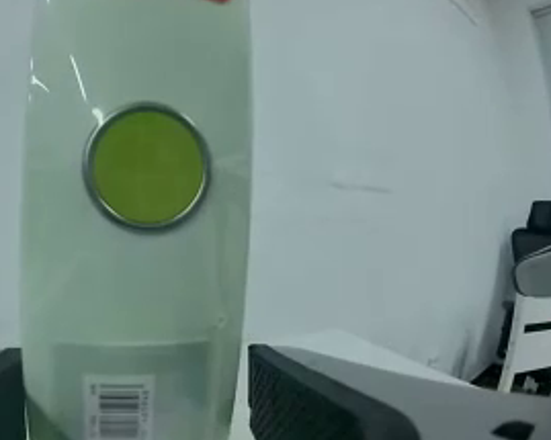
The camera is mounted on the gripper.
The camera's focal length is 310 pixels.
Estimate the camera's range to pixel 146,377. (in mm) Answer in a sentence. From where the picture was taken, pixel 146,377 is about 68 millimeters away.
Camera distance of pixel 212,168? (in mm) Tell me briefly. The camera's distance to pixel 212,168 comes out to 72 millimeters.
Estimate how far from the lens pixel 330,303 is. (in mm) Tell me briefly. The range from the camera to pixel 330,303 is 928 millimeters.
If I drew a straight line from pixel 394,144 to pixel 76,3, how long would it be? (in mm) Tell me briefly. Between pixel 394,144 and pixel 76,3, the distance is 1161 millimeters.
